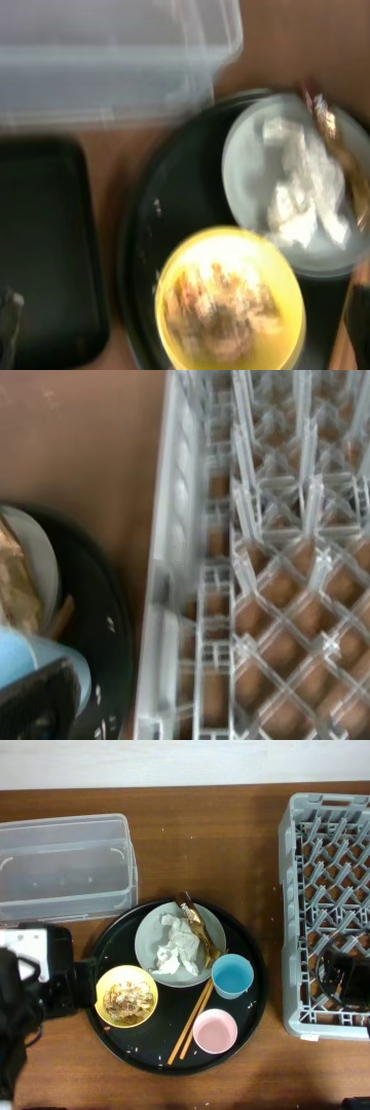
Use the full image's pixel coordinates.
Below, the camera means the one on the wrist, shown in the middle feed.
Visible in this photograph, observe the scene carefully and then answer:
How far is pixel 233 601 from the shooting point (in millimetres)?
294

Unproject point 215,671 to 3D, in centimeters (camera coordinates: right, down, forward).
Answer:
(2.7, 10.1, 28.7)

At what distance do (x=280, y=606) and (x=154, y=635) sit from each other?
12.9cm

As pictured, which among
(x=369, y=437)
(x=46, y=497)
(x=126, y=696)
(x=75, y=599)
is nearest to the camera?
(x=369, y=437)

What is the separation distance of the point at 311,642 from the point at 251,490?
0.517 feet

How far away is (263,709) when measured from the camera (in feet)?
0.857

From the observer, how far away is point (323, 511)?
0.980 feet

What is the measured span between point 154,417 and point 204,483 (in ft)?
0.446

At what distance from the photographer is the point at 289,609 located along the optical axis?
0.287 m

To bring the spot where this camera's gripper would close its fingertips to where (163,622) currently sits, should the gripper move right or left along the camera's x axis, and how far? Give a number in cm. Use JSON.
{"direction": "left", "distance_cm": 2.7}

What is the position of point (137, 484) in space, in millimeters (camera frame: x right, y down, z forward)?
(-52, -80, 389)

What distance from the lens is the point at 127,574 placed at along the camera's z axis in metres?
0.350

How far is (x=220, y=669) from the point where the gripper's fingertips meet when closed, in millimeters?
202

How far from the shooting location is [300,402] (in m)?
0.338

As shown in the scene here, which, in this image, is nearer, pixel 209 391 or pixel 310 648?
pixel 310 648

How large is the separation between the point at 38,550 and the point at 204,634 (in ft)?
0.643

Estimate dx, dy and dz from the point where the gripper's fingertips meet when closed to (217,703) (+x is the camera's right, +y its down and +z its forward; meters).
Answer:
(0.014, 0.091, 0.186)

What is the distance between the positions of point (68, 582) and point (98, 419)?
0.218 meters

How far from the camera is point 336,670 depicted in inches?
10.31

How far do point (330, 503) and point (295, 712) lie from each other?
18.7 cm

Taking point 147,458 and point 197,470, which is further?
point 147,458

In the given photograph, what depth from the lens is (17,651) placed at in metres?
0.258

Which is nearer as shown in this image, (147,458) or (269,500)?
(269,500)

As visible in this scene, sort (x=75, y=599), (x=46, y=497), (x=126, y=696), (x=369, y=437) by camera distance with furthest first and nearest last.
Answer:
(x=46, y=497)
(x=75, y=599)
(x=126, y=696)
(x=369, y=437)

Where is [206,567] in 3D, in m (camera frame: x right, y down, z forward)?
(0.021, 0.011, 0.310)

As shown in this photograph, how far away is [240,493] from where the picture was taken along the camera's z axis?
24.1 centimetres

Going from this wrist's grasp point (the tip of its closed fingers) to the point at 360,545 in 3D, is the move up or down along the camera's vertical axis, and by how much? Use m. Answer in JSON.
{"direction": "up", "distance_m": 0.044}
